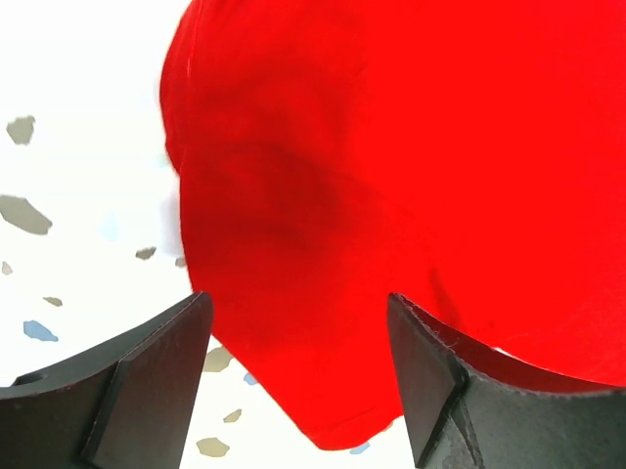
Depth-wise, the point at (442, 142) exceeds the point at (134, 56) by four centimetres.
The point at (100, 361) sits eight centimetres from the camera.
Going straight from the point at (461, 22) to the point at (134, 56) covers thirteen centimetres.
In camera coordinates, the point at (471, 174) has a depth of eighteen centimetres.
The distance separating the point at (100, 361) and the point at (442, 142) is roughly fifteen centimetres.
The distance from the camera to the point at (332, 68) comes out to fifteen centimetres.
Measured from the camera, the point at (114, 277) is seventeen centimetres away.
